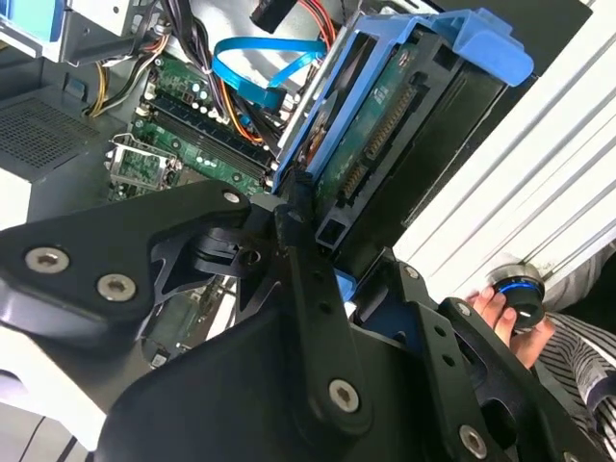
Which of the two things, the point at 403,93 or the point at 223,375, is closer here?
the point at 223,375

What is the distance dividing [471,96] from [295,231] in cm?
6.0

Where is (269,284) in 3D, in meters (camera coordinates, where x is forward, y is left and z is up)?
(0.099, 0.009, -0.014)

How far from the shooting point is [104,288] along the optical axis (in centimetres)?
6.5

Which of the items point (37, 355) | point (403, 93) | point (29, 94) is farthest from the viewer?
point (29, 94)

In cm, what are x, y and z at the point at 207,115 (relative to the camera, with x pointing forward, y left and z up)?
(38.5, 10.0, 11.5)

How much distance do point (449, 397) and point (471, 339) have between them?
1.57 inches

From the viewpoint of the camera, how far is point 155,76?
1.240 ft

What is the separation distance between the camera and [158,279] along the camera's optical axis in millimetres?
92

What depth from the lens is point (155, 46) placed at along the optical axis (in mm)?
348

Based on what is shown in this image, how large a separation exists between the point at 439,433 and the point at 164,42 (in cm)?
38.4

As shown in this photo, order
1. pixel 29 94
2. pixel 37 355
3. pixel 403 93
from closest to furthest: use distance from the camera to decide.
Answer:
pixel 37 355, pixel 403 93, pixel 29 94

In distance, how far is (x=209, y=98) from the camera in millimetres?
382

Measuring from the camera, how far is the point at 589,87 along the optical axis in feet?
1.18

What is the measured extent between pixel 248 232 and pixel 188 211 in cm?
2.3

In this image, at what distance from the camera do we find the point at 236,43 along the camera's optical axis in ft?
0.81

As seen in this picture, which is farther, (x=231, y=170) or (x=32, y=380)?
(x=231, y=170)

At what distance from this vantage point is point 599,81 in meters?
0.36

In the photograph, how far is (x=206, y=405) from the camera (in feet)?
0.19

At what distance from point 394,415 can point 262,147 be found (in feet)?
1.15

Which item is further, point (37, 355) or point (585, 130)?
point (585, 130)

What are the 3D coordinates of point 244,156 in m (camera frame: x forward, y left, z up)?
(0.391, 0.063, 0.075)

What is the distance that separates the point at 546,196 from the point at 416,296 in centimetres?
39.2
